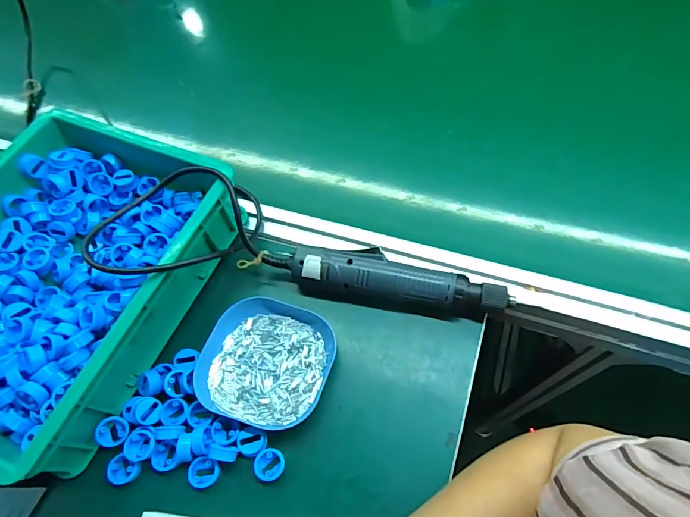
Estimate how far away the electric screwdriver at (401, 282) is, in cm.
44.9
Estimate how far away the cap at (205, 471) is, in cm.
38.3
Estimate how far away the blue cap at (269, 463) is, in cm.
38.7
